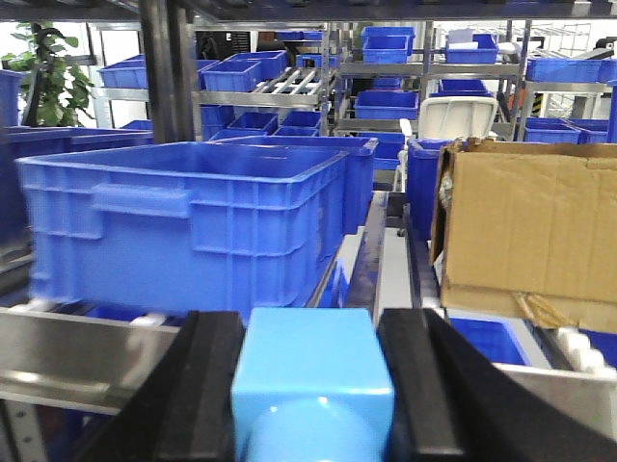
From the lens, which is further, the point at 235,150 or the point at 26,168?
the point at 235,150

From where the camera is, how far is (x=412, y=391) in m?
0.088

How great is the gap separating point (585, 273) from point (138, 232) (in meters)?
0.490

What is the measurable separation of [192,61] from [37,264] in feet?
2.305

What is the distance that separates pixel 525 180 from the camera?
0.519m

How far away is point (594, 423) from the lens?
435mm

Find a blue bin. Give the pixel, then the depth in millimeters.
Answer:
[184,226], 486 millimeters

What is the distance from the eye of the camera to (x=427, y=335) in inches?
4.13

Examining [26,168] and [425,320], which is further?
[26,168]

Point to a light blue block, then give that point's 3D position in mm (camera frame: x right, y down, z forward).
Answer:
[310, 370], at (1, 30, 94)

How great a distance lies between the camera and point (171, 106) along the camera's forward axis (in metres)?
1.116

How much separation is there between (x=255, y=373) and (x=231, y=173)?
92.8cm

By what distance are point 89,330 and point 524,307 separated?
480 mm

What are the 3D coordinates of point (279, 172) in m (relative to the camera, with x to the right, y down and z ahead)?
(-0.059, -0.090, 0.973)

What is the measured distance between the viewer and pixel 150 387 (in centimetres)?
8.9

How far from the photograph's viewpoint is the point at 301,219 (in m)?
0.508

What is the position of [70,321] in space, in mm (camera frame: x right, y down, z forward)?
(-243, 108, 494)

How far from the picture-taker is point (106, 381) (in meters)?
0.538

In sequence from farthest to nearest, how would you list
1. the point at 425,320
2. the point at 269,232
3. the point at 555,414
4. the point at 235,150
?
the point at 235,150
the point at 269,232
the point at 425,320
the point at 555,414
